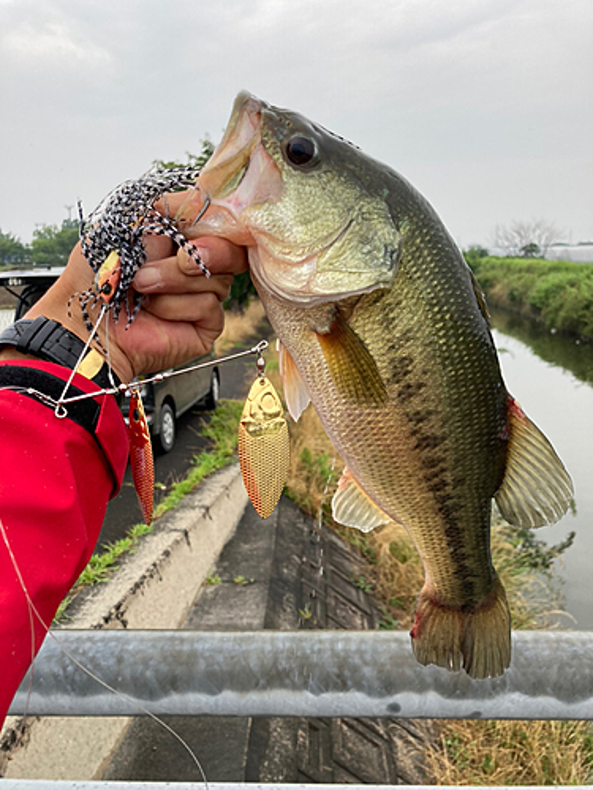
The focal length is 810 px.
The fishing lure at column 113, row 291 — depth? Approximately 17 in.
Looking at this photo, what's the depth of the largemouth bass? Approximately 17 in.
Less than 40 in between the lens and point column 339, row 394? Yes or no? Yes.
Is point column 70, row 379 more than 30 in from where the picture was taken? Yes or no? No.
What is the distance between the camera and point column 392, row 313? Approximately 17 in.
Need depth of point column 299, row 334 from the camera. Approximately 17 in.
How far do you reckon the largemouth bass at column 386, row 364 is from point column 299, row 334? Approximately 2 in.
Between point column 339, row 394 and the fishing lure at column 113, row 291, what's the distance? Approximately 5 in.
